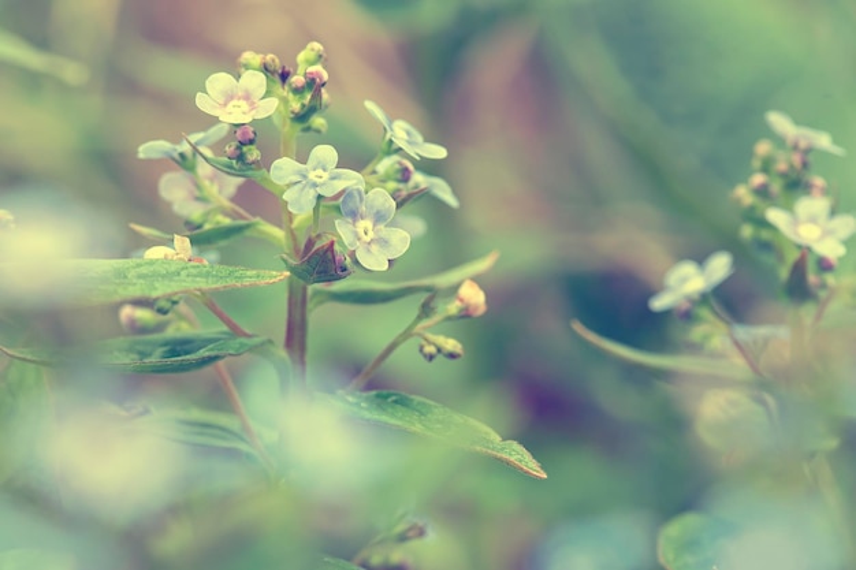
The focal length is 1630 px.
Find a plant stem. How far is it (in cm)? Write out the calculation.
Pixel: (241, 412)
Edges: (218, 362), (270, 468)
Span in the image = √((270 − 218)² + (468 − 362)²) = 118 px
True span ≈ 1.1 cm
Distance = focal length × true span / span in the image = 1630 × 1.1 / 118 = 15.2 cm
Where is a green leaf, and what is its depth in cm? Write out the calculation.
Pixel: (434, 424)
Edges: (319, 397), (546, 473)
Span in the image = √((546 − 319)² + (473 − 397)²) = 239 px
True span ≈ 2.1 cm
Distance = focal length × true span / span in the image = 1630 × 2.1 / 239 = 14.3 cm
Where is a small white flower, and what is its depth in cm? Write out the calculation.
Pixel: (692, 280)
Edges: (648, 305), (732, 259)
Span in the image = √((732 − 648)² + (305 − 259)²) = 96 px
True span ≈ 1.0 cm
Distance = focal length × true span / span in the image = 1630 × 1.0 / 96 = 17.0 cm
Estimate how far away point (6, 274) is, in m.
0.132
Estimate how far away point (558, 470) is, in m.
0.234
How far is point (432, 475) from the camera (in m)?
0.204
